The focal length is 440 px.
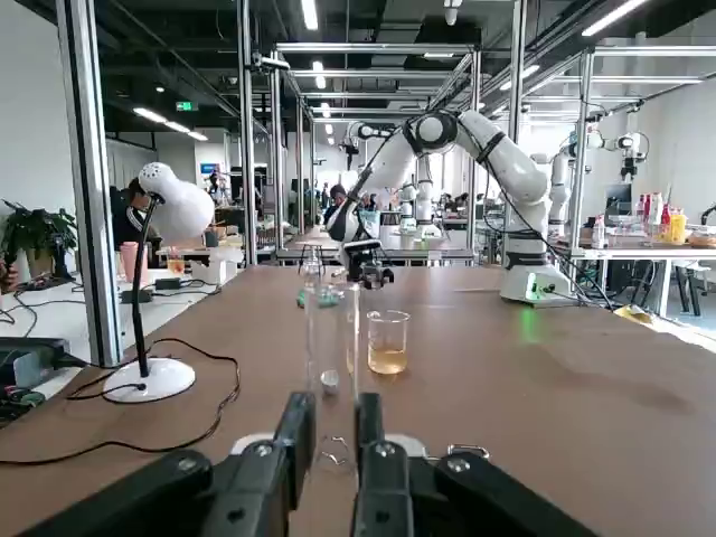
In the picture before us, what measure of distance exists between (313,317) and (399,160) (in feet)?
4.25

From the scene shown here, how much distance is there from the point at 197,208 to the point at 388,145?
79.4 centimetres

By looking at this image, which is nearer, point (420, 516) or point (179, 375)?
point (420, 516)

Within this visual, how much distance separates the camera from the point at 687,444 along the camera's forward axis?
54.0cm

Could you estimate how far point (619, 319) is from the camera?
110.7cm

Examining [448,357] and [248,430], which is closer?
[248,430]

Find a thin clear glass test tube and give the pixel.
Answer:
[327, 337]

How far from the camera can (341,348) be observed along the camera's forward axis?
136mm

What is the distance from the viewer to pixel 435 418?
60.8 centimetres

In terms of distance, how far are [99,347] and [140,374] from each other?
158 mm

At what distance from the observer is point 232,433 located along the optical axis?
56.7cm

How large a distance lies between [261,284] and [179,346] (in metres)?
0.67

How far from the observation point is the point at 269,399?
0.67m

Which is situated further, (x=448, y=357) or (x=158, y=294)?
(x=158, y=294)

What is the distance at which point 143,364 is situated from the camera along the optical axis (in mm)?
679

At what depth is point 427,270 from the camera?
1874 mm

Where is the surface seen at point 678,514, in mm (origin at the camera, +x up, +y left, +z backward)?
(-234, -311, -421)

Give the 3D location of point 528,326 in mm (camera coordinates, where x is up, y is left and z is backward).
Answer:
(-125, -410, -1054)
